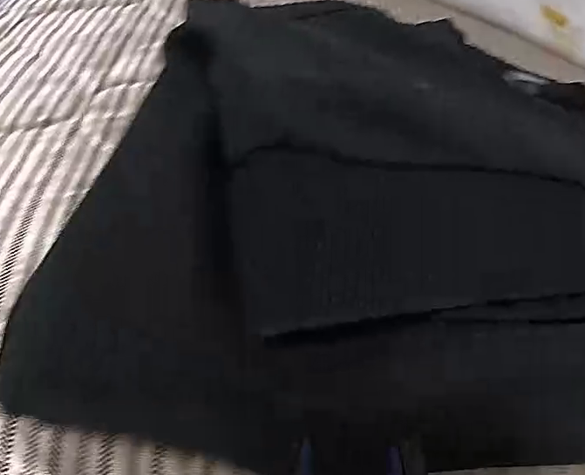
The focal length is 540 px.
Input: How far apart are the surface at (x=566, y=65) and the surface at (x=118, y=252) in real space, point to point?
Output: ~61 cm
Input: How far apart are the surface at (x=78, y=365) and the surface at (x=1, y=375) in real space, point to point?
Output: ~3 cm
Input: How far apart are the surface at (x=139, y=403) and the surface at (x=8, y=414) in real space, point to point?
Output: ~4 cm
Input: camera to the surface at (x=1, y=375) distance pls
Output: ~14 cm
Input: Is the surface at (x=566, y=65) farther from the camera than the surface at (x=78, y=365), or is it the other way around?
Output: the surface at (x=566, y=65)
